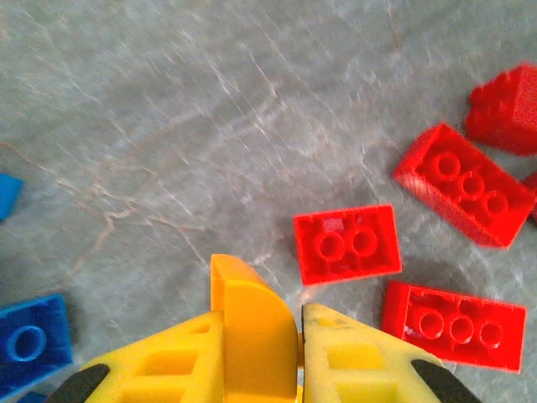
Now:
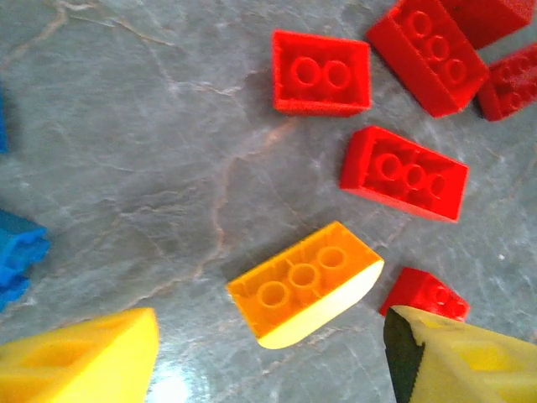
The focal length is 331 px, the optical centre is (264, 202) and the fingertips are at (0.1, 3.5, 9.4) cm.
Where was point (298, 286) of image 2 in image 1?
out of view
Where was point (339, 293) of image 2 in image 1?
out of view
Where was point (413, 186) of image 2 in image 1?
[460, 340]
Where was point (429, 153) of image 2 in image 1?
[474, 300]
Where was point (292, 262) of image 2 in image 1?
out of view
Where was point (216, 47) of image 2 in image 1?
[243, 221]
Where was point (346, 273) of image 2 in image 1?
out of view
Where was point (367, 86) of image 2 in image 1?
[395, 247]
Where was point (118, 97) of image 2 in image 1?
[161, 287]
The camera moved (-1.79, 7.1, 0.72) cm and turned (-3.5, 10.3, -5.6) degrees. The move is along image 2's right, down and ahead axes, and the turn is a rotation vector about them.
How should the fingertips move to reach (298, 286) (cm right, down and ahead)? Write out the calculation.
In image 1: out of view, so can't triangulate
Depth ≈ 14.2 cm
Right of the camera = (x - centre x) * depth / focal length = (298 - 264) * 14.2 / 331 = 1.5 cm
Down from the camera = (y - centre y) * depth / focal length = (286 - 202) * 14.2 / 331 = 3.6 cm
Offset = (right, down, depth) - fingertips = (1.5, 3.6, 14.2) - (0.1, 3.5, 9.4) = (1.4, 0.1, 4.8) cm
Is that point where the fingertips would close? no
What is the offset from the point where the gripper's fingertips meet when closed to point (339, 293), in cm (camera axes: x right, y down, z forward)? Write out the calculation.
In image 1: out of view, so can't triangulate
Depth ≈ 13.9 cm
Right of the camera = (x - centre x) * depth / focal length = (339 - 264) * 13.9 / 331 = 3.1 cm
Down from the camera = (y - centre y) * depth / focal length = (293 - 202) * 13.9 / 331 = 3.8 cm
Offset = (right, down, depth) - fingertips = (3.1, 3.8, 13.9) - (0.1, 3.5, 9.4) = (3.0, 0.3, 4.5) cm
Is that point where the fingertips would close? no
